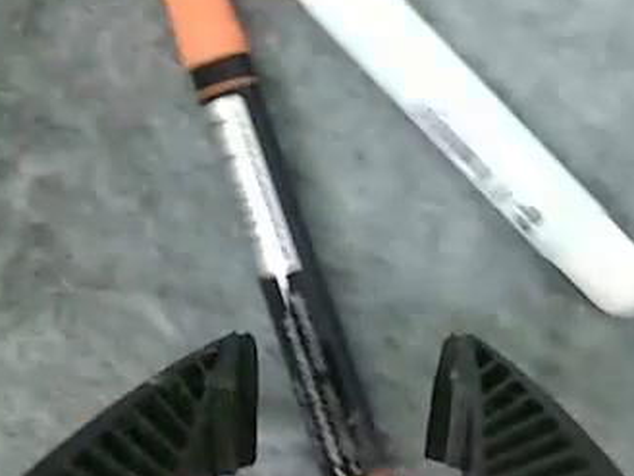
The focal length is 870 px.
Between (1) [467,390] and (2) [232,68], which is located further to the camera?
(2) [232,68]

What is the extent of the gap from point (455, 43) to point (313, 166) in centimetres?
3.3

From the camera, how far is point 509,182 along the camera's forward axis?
143 millimetres

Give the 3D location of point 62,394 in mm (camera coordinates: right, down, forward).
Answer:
(-44, 27, 151)

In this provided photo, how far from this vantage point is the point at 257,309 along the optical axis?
0.15m

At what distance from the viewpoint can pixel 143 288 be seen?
5.96 inches

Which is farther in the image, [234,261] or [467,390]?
[234,261]

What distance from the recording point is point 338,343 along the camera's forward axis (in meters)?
0.14

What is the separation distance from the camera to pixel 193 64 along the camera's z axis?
14.4 cm

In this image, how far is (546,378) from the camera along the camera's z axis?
15.3cm

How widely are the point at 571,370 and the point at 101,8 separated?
104 mm

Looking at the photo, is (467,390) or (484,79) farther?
(484,79)

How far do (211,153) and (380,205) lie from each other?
3.1cm

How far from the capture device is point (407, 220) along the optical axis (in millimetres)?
152

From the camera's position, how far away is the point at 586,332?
0.501ft

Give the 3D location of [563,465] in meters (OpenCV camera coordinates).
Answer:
(0.029, 0.027, 0.103)

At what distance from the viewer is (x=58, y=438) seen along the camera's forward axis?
0.15 m

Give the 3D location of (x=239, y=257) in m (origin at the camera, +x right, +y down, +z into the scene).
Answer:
(-0.013, 0.003, 0.152)

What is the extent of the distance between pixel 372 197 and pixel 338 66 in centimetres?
2.4

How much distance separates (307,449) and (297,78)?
65 mm

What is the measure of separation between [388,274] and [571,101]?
4.5cm
